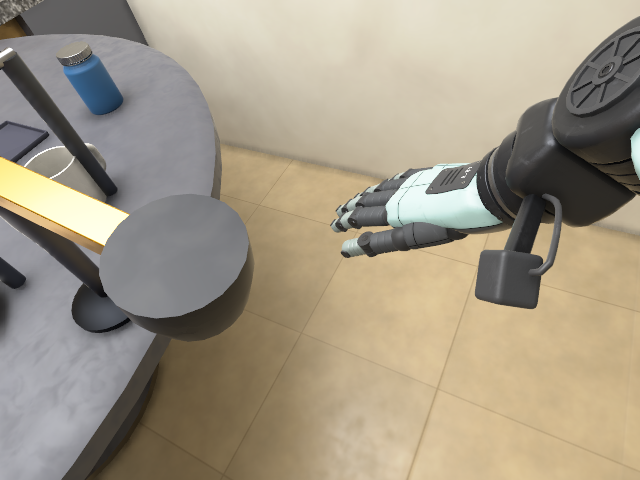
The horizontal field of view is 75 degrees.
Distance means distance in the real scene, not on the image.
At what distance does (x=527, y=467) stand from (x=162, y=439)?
0.994 meters

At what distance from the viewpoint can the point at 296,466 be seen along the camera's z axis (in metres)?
1.110

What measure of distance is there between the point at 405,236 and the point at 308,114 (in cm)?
140.4

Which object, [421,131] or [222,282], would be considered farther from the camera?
[421,131]

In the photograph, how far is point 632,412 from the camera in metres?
1.061

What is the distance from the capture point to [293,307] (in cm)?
141.7

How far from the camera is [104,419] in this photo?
48.9 centimetres

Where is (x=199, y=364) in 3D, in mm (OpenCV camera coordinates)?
(-391, 404, 1342)

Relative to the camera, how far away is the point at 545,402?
1.108 m

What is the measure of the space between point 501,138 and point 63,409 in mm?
1335

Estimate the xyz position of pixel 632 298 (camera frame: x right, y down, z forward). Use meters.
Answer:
(0.941, 0.176, 1.245)

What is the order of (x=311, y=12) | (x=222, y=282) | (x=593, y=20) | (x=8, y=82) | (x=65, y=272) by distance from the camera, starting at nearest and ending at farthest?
1. (x=222, y=282)
2. (x=65, y=272)
3. (x=593, y=20)
4. (x=8, y=82)
5. (x=311, y=12)

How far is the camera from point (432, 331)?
1283mm

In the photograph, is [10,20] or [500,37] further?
[10,20]

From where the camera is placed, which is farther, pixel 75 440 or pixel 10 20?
pixel 10 20

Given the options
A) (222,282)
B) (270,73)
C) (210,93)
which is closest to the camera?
(222,282)

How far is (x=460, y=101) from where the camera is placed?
4.268ft

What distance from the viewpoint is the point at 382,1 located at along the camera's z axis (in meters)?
1.176

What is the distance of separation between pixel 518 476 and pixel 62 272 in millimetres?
1098

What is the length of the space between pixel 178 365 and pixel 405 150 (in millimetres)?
1102

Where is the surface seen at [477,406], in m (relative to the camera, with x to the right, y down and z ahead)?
(0.430, 0.455, 1.130)

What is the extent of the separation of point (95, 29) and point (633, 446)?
213.6cm

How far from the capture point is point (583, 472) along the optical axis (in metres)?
1.000
